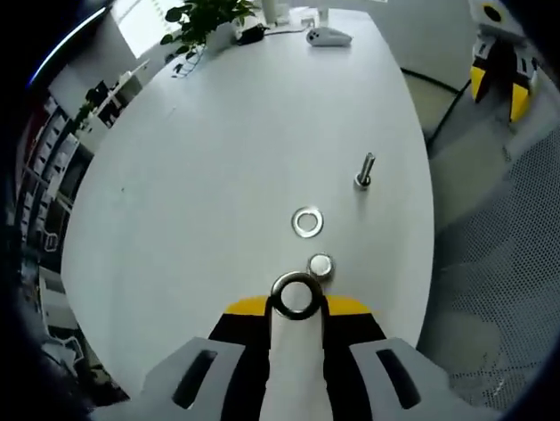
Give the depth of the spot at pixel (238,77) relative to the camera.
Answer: 39.8 centimetres
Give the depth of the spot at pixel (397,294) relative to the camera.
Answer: 16.8 centimetres
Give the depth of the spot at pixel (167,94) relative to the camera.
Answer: 48.6 centimetres
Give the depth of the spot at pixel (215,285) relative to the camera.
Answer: 21.6 centimetres
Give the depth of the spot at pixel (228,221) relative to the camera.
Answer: 24.4 centimetres
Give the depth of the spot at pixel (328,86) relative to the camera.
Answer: 31.3 centimetres
